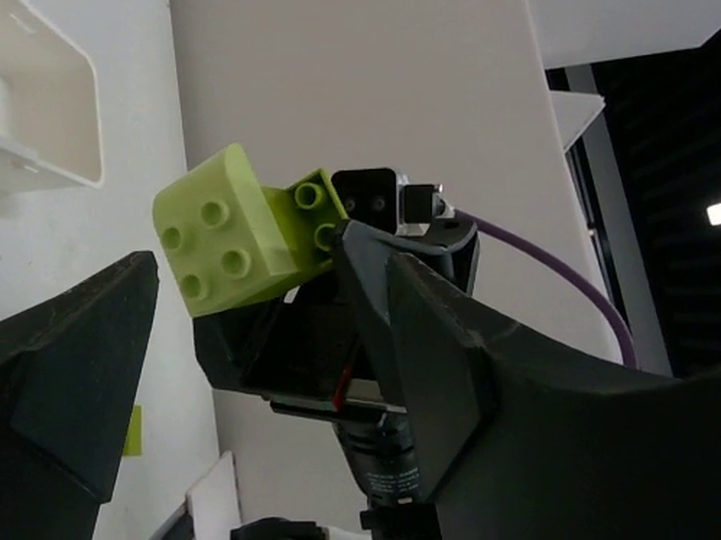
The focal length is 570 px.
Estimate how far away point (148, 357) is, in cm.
56.2
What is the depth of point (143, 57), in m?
0.699
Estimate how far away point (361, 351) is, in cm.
24.4
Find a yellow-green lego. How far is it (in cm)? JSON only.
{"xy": [242, 240], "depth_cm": 17.1}
